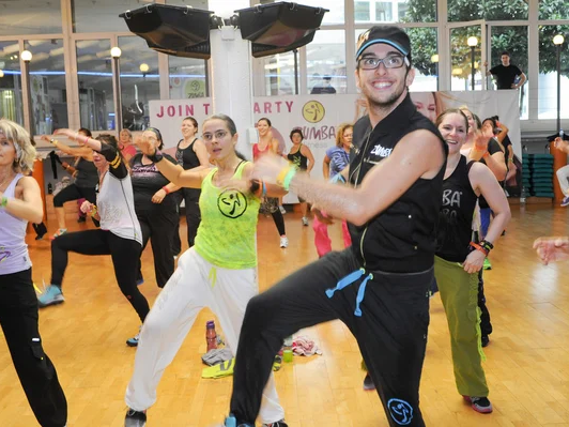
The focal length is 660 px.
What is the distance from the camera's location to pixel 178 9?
3750mm

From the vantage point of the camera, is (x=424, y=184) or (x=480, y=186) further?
(x=480, y=186)

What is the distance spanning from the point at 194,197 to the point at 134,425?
4.01 metres

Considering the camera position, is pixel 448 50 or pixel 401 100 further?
pixel 448 50

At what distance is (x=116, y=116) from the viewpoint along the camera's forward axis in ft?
56.4

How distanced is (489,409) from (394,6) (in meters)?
15.3

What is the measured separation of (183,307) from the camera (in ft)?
11.3

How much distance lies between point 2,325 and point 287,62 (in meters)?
14.4

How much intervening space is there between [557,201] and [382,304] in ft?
45.2

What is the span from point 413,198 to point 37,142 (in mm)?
16130

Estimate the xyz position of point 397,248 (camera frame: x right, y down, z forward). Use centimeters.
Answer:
(43, 13, 248)

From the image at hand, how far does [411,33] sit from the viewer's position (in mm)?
17395

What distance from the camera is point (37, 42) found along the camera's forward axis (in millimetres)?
17257

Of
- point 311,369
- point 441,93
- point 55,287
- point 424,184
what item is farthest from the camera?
point 441,93

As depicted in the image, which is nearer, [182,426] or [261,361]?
[261,361]

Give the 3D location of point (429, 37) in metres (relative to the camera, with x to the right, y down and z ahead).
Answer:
(3.84, -4.65, 17.40)

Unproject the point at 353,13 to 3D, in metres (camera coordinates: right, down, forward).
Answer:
(1.80, -5.21, 17.15)

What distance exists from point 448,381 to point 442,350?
0.64 m

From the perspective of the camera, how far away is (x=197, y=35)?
403cm

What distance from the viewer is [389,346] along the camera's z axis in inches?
97.8

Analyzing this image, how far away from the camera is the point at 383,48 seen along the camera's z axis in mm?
2534

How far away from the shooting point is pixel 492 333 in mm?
5346

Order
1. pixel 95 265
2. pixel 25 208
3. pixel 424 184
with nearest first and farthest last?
pixel 424 184, pixel 25 208, pixel 95 265
